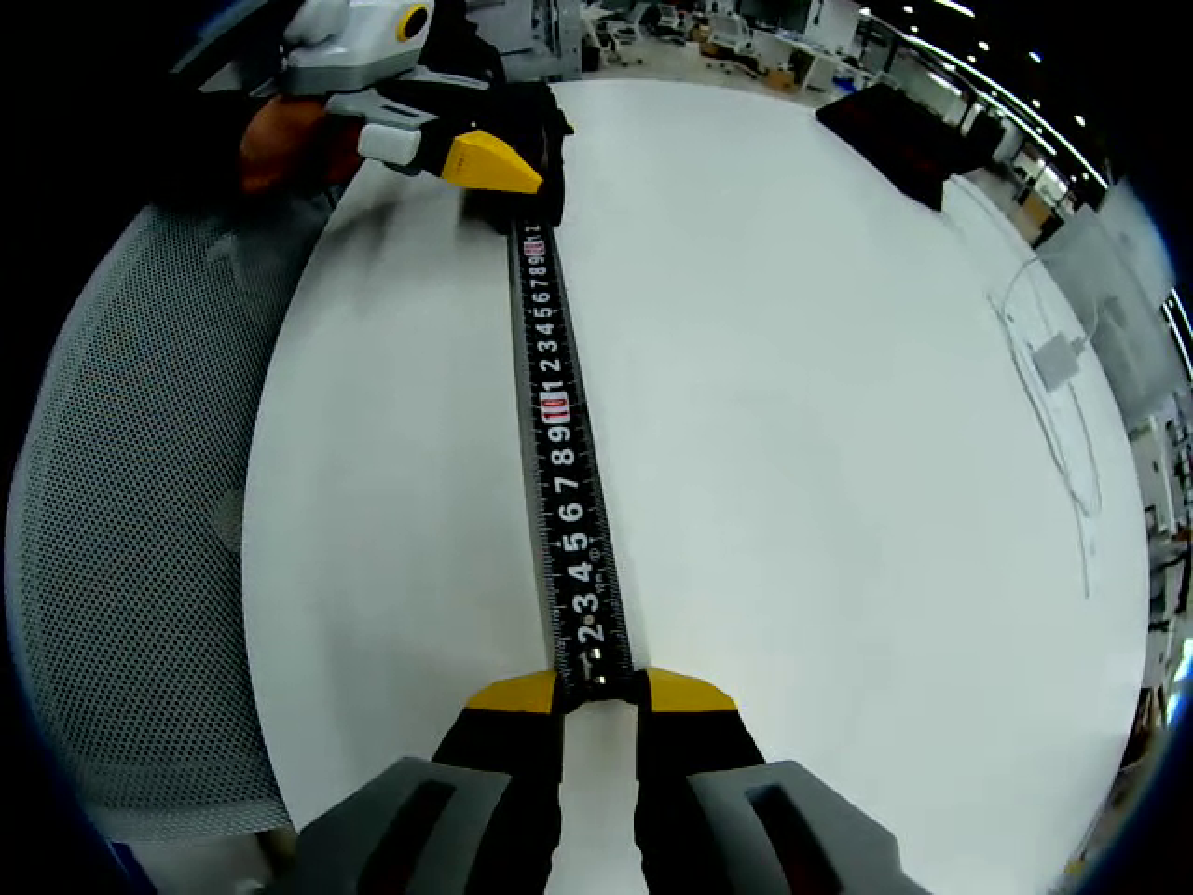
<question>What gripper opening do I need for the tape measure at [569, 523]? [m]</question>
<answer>I'd estimate 0.022 m.</answer>
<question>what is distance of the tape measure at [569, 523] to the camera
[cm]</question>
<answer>Estimated at 11.9 cm.</answer>
